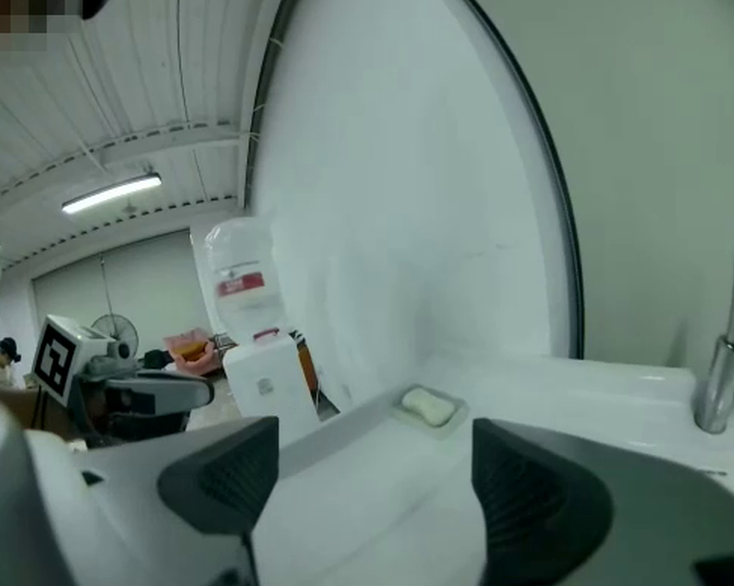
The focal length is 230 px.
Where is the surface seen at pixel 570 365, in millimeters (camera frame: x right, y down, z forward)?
(325, 111, 280)

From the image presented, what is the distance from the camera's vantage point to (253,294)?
0.79m

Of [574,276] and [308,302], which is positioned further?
[308,302]

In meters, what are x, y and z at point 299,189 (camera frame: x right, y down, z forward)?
(-0.378, -0.586, 1.197)

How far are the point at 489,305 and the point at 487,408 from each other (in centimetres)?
19.1

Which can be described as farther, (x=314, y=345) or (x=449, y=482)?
(x=314, y=345)

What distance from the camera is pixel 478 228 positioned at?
38.8 cm

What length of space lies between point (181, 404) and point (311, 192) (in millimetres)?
1078

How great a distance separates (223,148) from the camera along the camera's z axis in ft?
7.63

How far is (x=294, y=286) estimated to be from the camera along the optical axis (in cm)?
176.0

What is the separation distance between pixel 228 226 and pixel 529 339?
3.131 feet

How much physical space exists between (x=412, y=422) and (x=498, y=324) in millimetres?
239

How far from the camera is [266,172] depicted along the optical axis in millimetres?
1951

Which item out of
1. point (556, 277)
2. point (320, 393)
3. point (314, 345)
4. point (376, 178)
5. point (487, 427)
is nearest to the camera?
point (487, 427)

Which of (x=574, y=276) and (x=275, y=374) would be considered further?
(x=275, y=374)

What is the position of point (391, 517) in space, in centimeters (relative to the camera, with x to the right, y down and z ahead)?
(2.5, 23.0, 17.2)

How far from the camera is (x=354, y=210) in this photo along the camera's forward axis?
745mm

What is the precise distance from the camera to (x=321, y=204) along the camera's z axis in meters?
0.97

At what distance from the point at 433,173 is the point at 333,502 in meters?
0.57

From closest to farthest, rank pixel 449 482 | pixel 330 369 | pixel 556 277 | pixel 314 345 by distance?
pixel 449 482 < pixel 556 277 < pixel 330 369 < pixel 314 345

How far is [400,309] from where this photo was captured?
2.141 feet

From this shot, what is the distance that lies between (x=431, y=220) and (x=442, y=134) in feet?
0.59

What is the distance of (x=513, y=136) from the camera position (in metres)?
0.29
